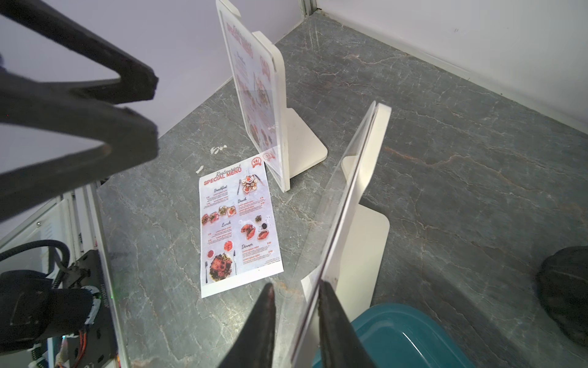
Please tell me the depth of the point at (324, 326) as seen from the camera.
Around 7.6 cm.
Let me know the depth of the point at (473, 14).
Estimated at 32.6 cm.
The point at (421, 141) — depth?
Looks like 33.9 cm.
The point at (243, 231) to the point at (421, 141), how far?
32.8 cm
distance the point at (473, 14) and the point at (81, 180)
Just about 50.2 cm.
is the camera less than 10 cm away from the point at (243, 231)
Reply YES or NO.
NO
Taking depth into account, what's the distance between the point at (117, 254) and the point at (123, 203)?
Straight line: 10.5 cm.
